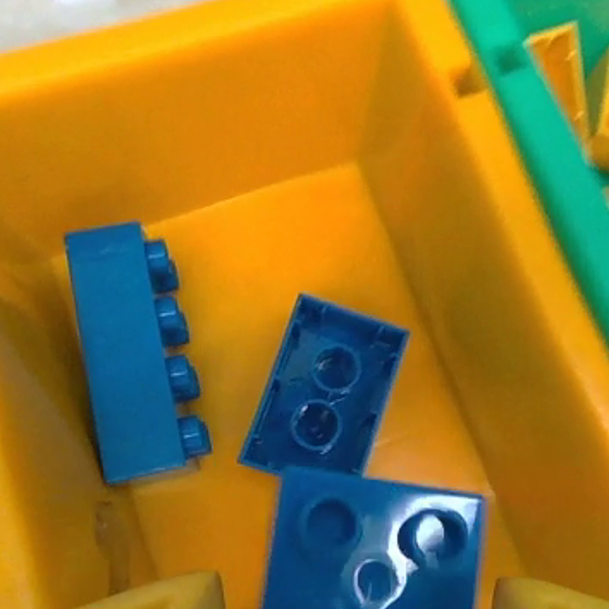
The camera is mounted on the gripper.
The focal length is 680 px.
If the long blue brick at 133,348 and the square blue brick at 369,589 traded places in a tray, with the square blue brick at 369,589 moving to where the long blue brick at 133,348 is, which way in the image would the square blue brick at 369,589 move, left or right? left
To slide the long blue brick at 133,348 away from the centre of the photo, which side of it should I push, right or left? right
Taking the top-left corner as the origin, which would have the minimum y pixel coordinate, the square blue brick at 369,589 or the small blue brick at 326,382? the small blue brick
